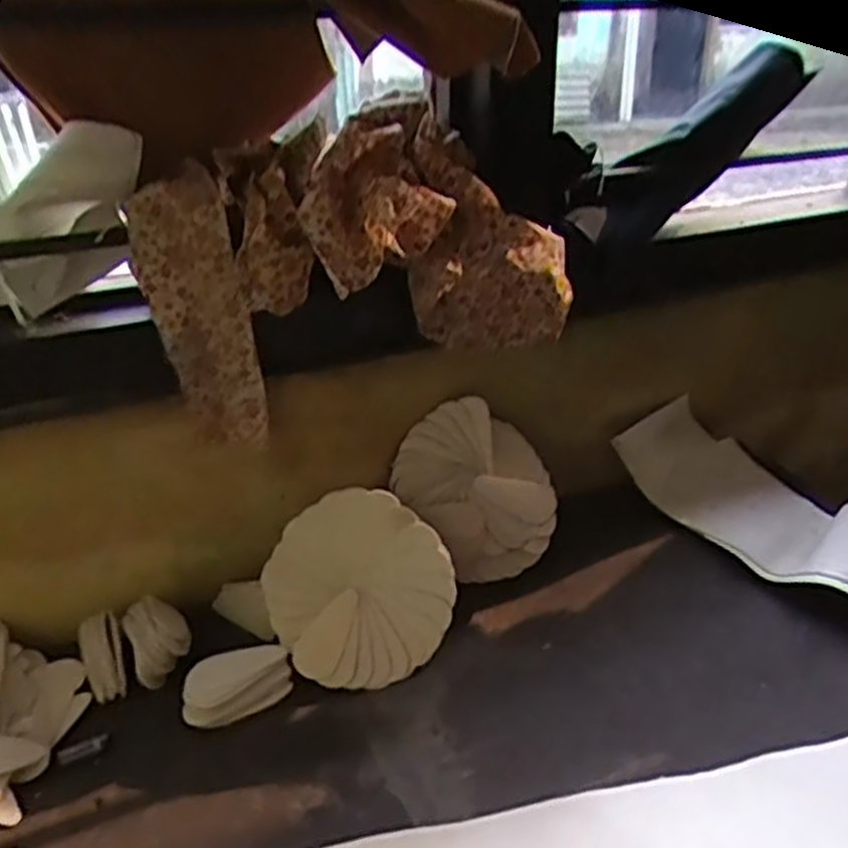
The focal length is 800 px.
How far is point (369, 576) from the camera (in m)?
0.55
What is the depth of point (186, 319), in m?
0.56
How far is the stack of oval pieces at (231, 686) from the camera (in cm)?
56.2
